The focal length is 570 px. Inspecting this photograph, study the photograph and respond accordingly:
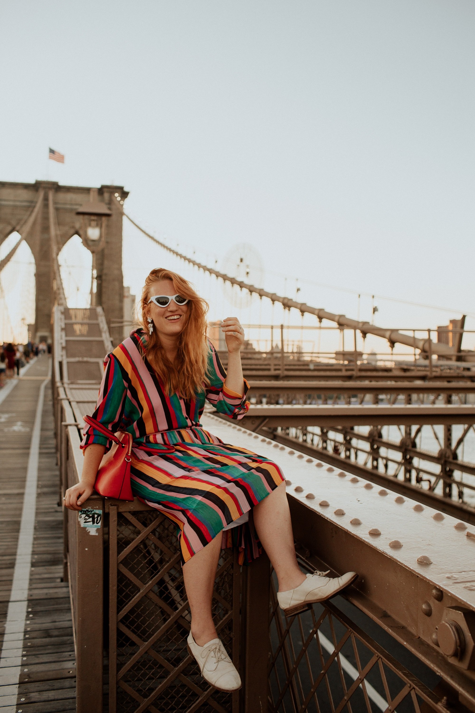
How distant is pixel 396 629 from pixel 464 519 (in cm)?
882

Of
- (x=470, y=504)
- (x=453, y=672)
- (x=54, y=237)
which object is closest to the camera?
(x=453, y=672)

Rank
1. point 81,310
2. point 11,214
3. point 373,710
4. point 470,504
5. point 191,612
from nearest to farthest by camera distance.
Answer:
point 191,612, point 373,710, point 470,504, point 81,310, point 11,214

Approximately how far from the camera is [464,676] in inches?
42.4

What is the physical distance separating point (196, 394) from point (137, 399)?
9.2 inches

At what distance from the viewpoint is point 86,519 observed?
177cm

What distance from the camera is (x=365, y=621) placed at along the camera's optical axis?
7.26 metres

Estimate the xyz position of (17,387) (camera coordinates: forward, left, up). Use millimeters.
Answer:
(17219, 6656, -940)

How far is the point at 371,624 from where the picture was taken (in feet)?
23.1

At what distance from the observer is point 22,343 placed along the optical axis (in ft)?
143

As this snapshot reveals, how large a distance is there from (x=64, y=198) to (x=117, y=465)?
1550 inches

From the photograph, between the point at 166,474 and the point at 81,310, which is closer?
the point at 166,474

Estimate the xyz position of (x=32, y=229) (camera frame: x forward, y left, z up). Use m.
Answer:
(38.97, 14.04, 8.68)

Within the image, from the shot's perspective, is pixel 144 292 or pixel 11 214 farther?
pixel 11 214

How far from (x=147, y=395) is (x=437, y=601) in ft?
3.67

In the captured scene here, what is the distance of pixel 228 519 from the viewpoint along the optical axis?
64.0 inches

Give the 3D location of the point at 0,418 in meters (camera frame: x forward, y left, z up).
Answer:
(11.55, 4.82, -1.26)

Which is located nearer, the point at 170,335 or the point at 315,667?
the point at 170,335

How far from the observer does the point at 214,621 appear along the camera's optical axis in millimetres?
2008

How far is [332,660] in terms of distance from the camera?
1566 millimetres

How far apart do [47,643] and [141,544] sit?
4.65ft

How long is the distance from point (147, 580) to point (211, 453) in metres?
0.88

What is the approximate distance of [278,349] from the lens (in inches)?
546
